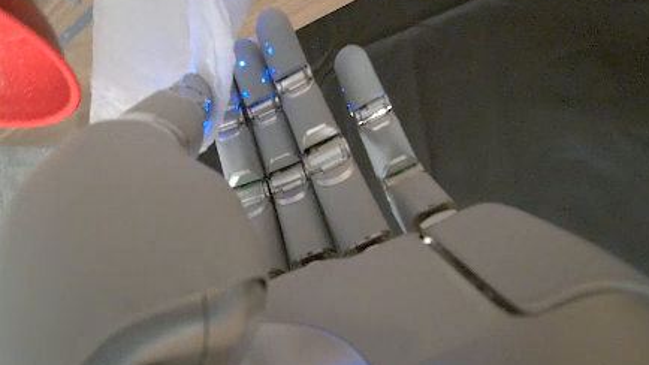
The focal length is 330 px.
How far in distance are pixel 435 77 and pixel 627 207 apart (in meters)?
0.23

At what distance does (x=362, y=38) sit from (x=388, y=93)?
89 mm

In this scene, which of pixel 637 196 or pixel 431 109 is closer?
pixel 637 196

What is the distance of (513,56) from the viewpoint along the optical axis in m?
0.43

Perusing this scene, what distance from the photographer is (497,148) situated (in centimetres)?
43.7

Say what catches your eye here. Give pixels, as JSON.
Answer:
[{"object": "cloth", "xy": [156, 9]}]

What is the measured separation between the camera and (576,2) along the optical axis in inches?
16.03

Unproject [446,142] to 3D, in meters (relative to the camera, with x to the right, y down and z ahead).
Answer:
(0.151, -0.047, 0.461)

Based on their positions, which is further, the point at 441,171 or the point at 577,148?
the point at 441,171

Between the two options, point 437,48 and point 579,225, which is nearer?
point 579,225

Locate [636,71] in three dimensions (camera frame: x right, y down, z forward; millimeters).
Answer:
(300, -101, 386)

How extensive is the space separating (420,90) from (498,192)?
0.15 metres

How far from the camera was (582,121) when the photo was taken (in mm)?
404

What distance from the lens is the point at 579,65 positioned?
405mm

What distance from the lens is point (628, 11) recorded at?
38.9 cm

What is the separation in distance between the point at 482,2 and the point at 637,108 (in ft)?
0.61

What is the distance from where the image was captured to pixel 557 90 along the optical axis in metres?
0.41

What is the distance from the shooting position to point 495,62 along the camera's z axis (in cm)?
43.8
